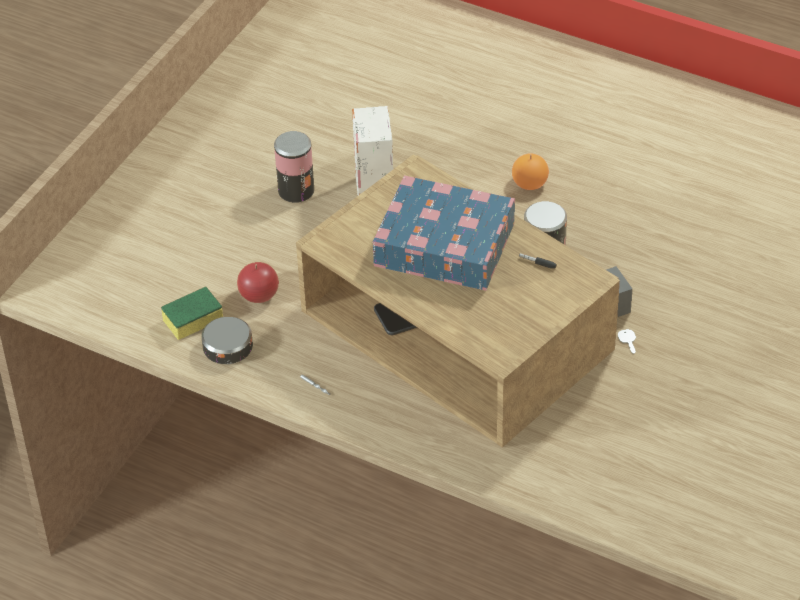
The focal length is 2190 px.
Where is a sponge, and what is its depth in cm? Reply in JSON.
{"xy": [191, 312], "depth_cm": 372.1}
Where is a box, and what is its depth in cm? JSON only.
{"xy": [444, 232], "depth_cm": 356.8}
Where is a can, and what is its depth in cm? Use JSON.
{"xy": [227, 340], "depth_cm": 367.3}
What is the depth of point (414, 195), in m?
3.630
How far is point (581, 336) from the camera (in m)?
3.561
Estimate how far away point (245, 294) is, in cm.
374.7
